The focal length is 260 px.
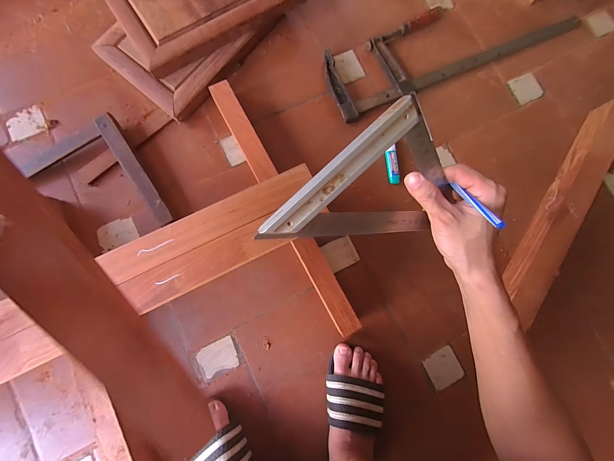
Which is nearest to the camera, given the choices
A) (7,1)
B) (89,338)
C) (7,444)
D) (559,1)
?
(89,338)

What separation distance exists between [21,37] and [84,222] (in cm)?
42.5

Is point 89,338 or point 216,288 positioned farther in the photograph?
point 216,288

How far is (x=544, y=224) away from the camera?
53.4cm

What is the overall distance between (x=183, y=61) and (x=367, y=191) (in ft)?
1.504

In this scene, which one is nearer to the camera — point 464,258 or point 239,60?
point 464,258

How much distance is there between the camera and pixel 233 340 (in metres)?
0.506

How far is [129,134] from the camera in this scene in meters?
0.532

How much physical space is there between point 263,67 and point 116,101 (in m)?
0.323

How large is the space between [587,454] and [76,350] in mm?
494

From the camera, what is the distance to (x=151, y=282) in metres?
0.410

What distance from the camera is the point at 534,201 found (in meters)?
0.567

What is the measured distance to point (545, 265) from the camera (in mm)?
495

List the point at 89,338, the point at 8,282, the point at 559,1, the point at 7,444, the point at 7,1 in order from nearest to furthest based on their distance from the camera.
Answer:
the point at 8,282 < the point at 89,338 < the point at 7,444 < the point at 7,1 < the point at 559,1

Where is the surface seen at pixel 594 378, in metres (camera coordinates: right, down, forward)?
(0.669, 0.344, 0.602)

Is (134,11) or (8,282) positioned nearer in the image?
(8,282)

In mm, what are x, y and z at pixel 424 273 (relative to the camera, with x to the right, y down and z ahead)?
(244, 89, 535)

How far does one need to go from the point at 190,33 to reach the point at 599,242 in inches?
43.41

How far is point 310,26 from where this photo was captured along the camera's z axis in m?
0.598

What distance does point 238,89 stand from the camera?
1.794ft

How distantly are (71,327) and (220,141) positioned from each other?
0.426 m

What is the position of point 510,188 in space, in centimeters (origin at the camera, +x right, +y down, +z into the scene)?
(44.7, -9.1, 56.6)

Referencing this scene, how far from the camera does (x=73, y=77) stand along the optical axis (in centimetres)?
55.4
